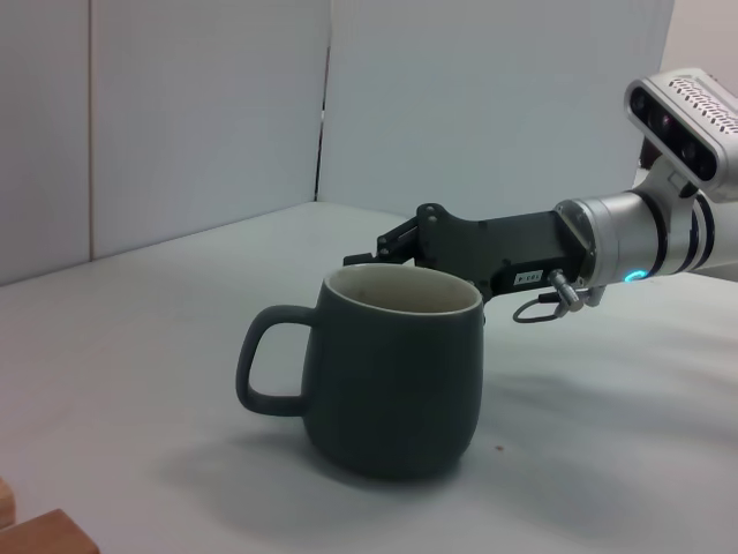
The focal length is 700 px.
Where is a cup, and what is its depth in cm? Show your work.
Location: (388, 403)
Opposite edges: (240, 356), (481, 380)
Apparent size = sqrt((481 - 240)^2 + (380 - 356)^2) = 242 px
Real size: about 11.7 cm
Distance = focal length * real size / apparent size = 700 * 11.7 / 242 = 33.8 cm
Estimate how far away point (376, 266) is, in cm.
37.3
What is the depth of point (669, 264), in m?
0.432
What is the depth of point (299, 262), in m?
0.680
